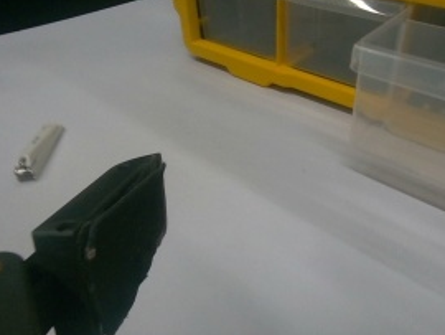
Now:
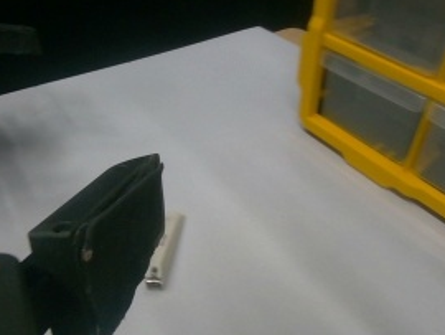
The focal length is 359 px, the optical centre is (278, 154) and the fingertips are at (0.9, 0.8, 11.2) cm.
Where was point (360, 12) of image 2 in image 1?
out of view
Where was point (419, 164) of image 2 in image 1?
[288, 52]
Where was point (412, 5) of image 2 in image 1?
out of view
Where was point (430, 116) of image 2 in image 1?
out of view
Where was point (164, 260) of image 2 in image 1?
[36, 153]
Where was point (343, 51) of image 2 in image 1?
out of view
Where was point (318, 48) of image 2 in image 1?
out of view
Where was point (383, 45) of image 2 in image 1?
out of view
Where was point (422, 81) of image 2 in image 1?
out of view
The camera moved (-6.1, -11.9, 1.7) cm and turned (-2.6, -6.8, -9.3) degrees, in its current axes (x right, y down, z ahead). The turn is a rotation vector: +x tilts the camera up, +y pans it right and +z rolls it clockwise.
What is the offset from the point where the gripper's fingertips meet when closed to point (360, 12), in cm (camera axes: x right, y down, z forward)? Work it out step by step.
In image 1: out of view, so can't triangulate
Depth by eye ≈ 31.3 cm
Right of the camera = (x − centre x) × depth ÷ focal length = (360 − 278) × 31.3 ÷ 359 = 7.1 cm
Down from the camera = (y − centre y) × depth ÷ focal length = (12 − 154) × 31.3 ÷ 359 = -12.4 cm
Offset = (right, down, depth) − fingertips = (7.1, -12.4, 31.3) − (0.9, 0.8, 11.2) = (6.2, -13.2, 20.1) cm
Between the fingers? no
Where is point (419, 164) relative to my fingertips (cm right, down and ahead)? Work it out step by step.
In image 1: (288, 52)
Lens distortion: small
Without the rotation = (288, 52) rotated by (2.6, 6.8, 9.3) degrees = (350, 39)
Shift in y = 39 − 164 = -125 px
Pixels from centre = 39 − 154 = -115 px
Depth = (focal length × move down − pixels from centre × move ahead) ÷ shift = (359 × (-11.9) − (-115) × 1.7) ÷ (-125) = (-4272.1 − (-195.5)) ÷ (-125) = -4076.6 ÷ (-125) = 32.6 cm
Right of the camera = (x − centre x) × depth ÷ focal length = (419 − 278) × 32.6 ÷ 359 = 12.8 cm
Down from the camera = (y − centre y) × depth ÷ focal length = (164 − 154) × 32.6 ÷ 359 = 0.9 cm
Offset = (right, down, depth) − fingertips = (12.8, 0.9, 32.6) − (0.9, 0.8, 11.2) = (11.9, 0.1, 21.4) cm
Between the fingers? no
